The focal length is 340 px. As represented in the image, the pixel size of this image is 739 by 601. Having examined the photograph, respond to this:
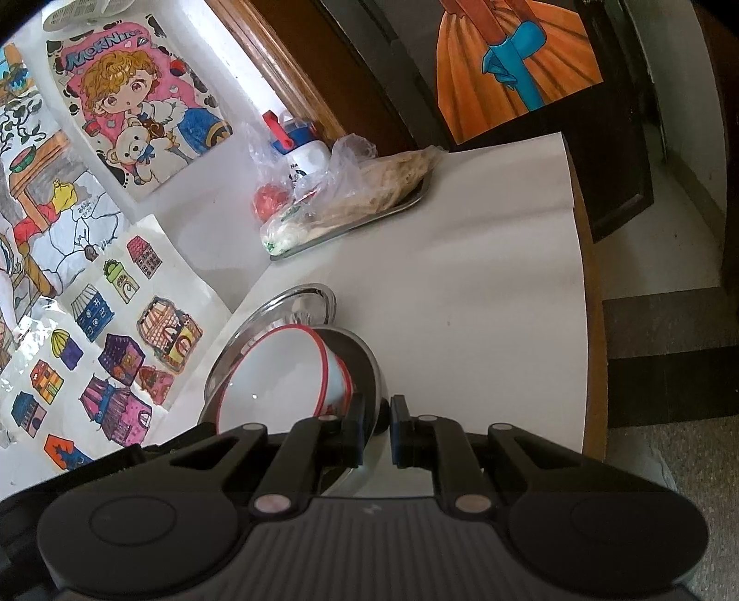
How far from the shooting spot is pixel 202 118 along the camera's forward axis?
1.605 feet

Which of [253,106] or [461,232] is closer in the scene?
[461,232]

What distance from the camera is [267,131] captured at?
0.55 metres

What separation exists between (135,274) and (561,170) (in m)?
0.58

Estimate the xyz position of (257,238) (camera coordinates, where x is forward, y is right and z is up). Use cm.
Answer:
(59.0, -21.3, 15.1)

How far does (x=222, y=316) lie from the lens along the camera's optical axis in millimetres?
514

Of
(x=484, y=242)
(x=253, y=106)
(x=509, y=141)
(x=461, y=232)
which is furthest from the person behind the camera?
(x=509, y=141)

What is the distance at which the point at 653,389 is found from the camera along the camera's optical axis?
2.065 feet

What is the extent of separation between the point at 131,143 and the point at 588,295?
62.3 cm

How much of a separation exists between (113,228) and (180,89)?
11.74 inches

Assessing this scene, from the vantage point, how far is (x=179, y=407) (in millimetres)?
411

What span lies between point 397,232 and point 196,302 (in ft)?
1.05

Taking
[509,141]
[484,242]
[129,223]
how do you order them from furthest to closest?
[509,141] → [129,223] → [484,242]

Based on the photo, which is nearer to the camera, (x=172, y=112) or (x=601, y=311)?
(x=601, y=311)

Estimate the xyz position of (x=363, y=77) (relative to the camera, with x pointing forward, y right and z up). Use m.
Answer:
(0.659, -0.023, 0.572)

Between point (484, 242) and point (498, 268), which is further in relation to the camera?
point (484, 242)

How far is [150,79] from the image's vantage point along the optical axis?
1.283ft

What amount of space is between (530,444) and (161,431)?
479 mm

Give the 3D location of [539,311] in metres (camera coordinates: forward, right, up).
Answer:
(0.222, 0.118, 0.007)

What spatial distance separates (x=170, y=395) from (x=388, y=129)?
0.71 metres

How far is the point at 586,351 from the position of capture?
0.18 metres

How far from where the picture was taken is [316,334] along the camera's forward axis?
16.9cm

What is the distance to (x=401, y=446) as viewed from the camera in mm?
97
